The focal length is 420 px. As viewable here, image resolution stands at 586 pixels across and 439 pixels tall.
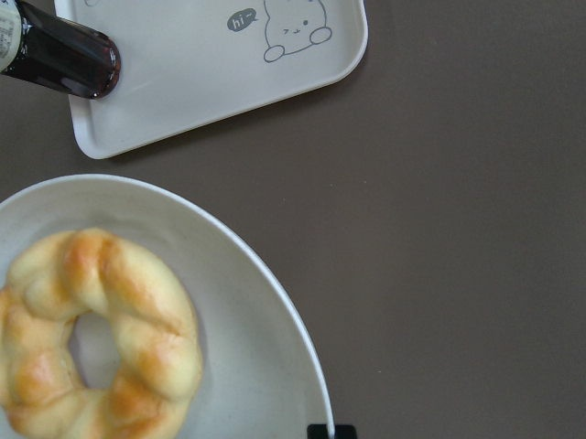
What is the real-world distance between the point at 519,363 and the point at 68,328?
274 millimetres

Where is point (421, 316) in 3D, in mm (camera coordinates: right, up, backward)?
(92, -71, -305)

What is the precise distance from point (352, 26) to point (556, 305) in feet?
0.78

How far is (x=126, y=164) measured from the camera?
16.49 inches

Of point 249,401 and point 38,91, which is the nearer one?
point 249,401

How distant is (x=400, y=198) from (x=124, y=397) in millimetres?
216

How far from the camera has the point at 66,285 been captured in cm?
18.8

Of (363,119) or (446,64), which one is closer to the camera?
(446,64)

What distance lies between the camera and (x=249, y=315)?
18.3cm

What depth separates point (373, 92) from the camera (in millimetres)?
313

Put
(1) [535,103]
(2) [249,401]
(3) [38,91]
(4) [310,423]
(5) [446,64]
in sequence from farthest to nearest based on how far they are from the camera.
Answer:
(3) [38,91] > (5) [446,64] > (1) [535,103] > (2) [249,401] > (4) [310,423]

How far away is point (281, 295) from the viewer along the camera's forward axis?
0.562 feet

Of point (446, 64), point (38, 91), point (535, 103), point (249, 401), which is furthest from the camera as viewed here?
point (38, 91)

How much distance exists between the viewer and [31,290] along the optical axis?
19.2 centimetres

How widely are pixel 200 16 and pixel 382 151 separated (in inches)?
8.03

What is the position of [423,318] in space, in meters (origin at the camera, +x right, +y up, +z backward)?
(0.093, -0.073, -0.305)

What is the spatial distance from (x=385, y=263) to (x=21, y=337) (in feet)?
0.75

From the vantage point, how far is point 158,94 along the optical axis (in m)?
0.40

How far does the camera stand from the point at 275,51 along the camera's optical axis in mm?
343

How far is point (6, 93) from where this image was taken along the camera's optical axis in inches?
19.47

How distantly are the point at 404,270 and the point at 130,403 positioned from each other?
0.20 m

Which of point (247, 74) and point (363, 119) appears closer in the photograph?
point (363, 119)

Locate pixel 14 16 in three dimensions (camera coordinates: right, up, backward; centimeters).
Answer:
(-21.0, 15.2, -31.6)
